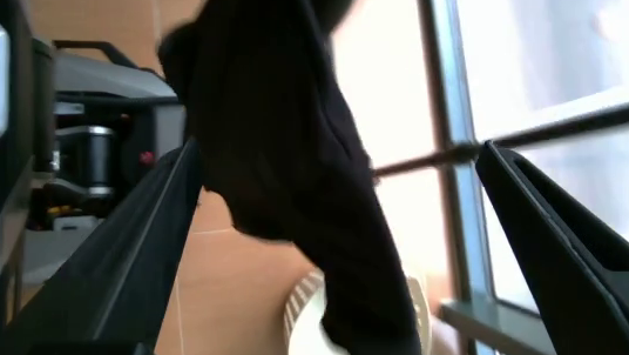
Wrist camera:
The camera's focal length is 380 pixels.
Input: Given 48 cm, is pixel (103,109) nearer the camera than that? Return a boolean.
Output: False
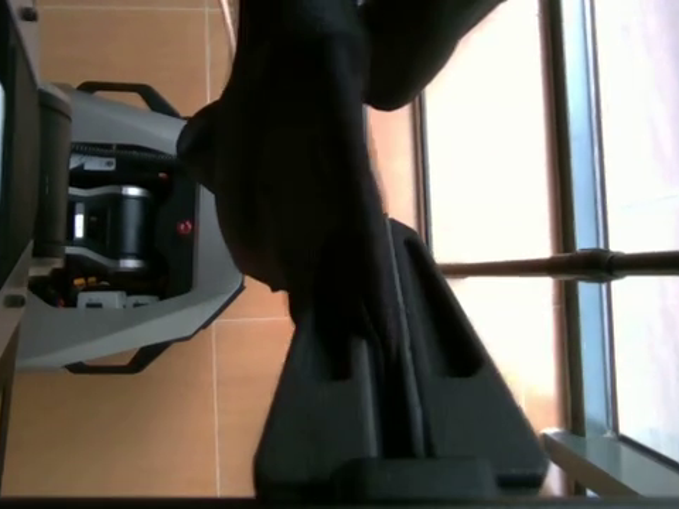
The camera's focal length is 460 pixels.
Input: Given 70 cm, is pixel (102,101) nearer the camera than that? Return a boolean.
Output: False
